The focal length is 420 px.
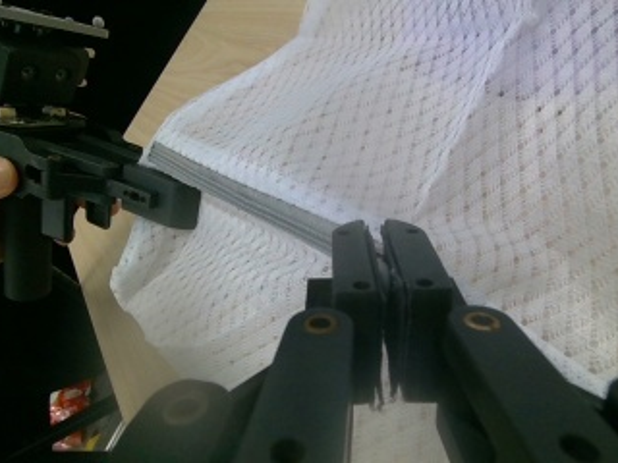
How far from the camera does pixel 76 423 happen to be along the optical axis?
51.49 inches

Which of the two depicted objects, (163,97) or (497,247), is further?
(163,97)

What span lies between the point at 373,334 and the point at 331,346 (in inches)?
0.61

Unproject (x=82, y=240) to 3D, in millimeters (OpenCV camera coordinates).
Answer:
(-234, 9, 450)

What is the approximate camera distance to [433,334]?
73 mm

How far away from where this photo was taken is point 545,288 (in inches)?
4.82

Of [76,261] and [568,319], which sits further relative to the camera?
[76,261]

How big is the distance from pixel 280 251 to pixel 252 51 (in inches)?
9.32

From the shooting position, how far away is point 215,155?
17.3 centimetres

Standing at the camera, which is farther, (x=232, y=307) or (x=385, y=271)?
(x=232, y=307)

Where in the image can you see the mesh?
(586,174)

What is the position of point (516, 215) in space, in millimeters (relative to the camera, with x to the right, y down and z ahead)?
(70, -6, 137)

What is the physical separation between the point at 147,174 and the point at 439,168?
0.398ft

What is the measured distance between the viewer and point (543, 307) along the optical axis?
118 millimetres

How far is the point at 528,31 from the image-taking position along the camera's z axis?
5.59 inches

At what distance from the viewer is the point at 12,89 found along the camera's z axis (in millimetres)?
198

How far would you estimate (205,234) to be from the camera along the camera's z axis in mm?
188

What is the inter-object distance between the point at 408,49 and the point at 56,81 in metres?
0.172

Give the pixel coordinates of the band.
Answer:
[248,201]
